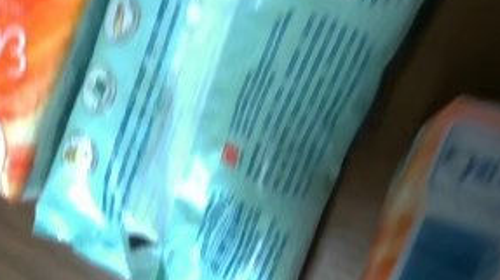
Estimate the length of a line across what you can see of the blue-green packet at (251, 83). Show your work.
Actual span ≈ 6.9 cm
Edges: (106, 17), (355, 130)
Span in pixels = sqrt((355 - 106)^2 + (130 - 17)^2) = 273 px
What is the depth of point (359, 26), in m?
0.124
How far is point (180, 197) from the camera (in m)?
0.148
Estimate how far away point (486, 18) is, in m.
0.132
